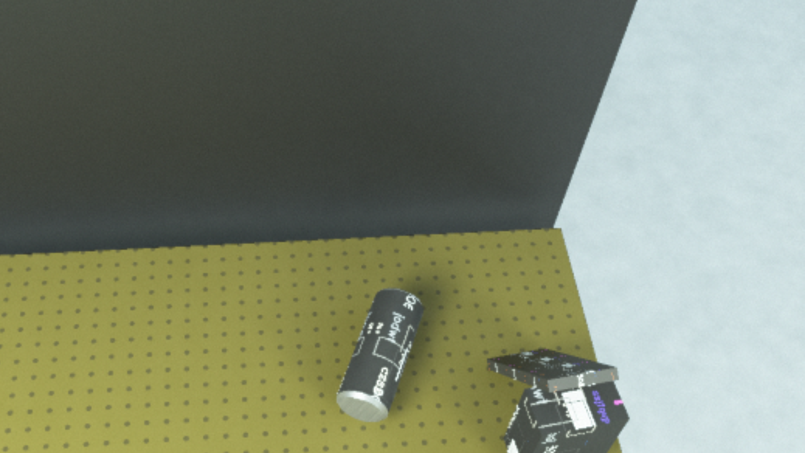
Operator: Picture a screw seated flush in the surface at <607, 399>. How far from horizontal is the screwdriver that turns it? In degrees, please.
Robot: 90
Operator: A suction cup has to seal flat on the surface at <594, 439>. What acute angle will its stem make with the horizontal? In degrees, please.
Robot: 0
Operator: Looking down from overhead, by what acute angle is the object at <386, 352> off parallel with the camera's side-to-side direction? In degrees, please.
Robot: 74
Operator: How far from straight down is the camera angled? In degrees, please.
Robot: 38
